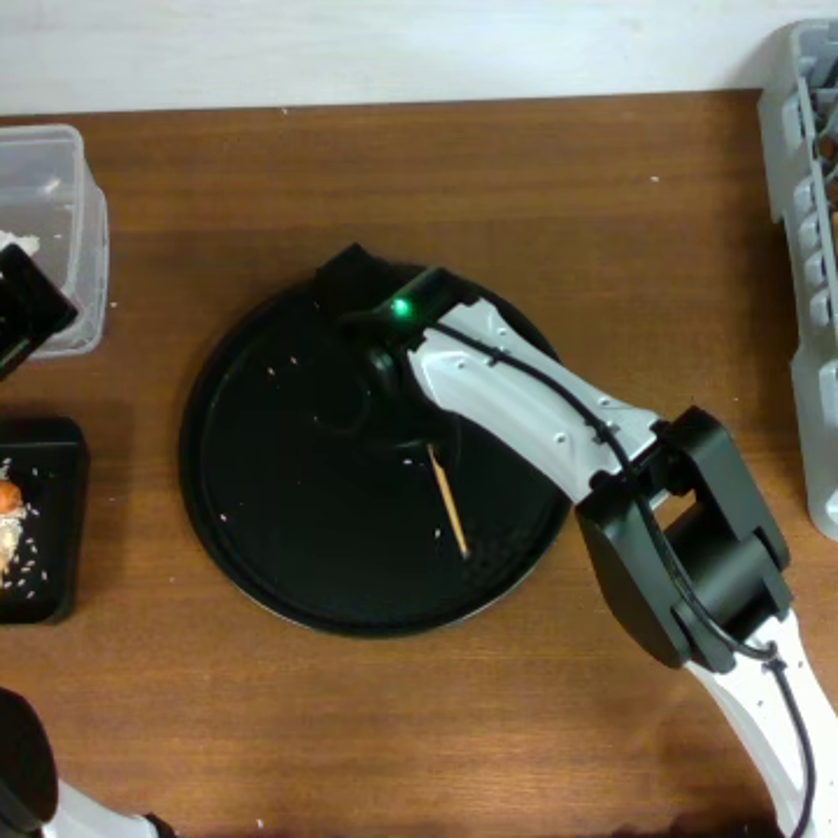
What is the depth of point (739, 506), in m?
0.570
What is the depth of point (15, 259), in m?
0.704
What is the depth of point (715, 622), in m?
0.577
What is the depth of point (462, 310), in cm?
67.4
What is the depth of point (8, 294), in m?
0.674
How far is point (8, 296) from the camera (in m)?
0.674
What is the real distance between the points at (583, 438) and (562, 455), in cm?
1.5
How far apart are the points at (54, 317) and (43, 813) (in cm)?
33.5
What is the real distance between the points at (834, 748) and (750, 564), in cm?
14.9
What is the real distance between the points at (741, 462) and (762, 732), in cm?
16.9
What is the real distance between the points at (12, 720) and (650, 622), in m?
0.320
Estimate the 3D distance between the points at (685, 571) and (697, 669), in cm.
7.6
